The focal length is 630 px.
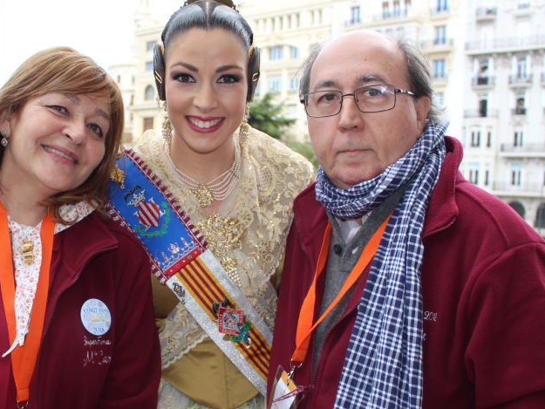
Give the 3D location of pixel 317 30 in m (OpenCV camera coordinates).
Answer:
(2.11, -8.24, 30.68)

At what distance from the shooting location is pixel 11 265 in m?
1.53

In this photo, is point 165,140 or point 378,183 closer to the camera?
point 378,183

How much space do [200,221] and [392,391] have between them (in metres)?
0.95

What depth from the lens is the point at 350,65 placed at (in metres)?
1.66

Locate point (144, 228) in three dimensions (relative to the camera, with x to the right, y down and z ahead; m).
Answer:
(-0.43, 0.08, 2.08)

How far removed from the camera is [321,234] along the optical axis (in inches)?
70.0

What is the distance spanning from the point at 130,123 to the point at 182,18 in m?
19.0

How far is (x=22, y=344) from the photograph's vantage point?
4.72 feet

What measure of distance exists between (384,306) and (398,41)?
0.71 meters

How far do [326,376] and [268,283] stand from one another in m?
0.58

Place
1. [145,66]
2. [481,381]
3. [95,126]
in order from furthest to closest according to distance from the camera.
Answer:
[145,66], [95,126], [481,381]

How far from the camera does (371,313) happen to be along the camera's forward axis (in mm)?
1497

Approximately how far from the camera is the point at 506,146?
96.7 ft

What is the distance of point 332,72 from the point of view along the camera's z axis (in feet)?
5.48

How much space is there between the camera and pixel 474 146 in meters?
29.8

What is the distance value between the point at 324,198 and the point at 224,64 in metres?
0.65

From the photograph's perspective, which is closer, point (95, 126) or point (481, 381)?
point (481, 381)

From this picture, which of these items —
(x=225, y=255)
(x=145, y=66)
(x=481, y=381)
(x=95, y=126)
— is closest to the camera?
(x=481, y=381)

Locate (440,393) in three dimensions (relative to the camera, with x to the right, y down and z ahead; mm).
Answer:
(378, 427, 1437)

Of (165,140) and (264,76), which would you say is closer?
(165,140)

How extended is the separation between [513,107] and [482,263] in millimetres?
30501

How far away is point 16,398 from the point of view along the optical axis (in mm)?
1447
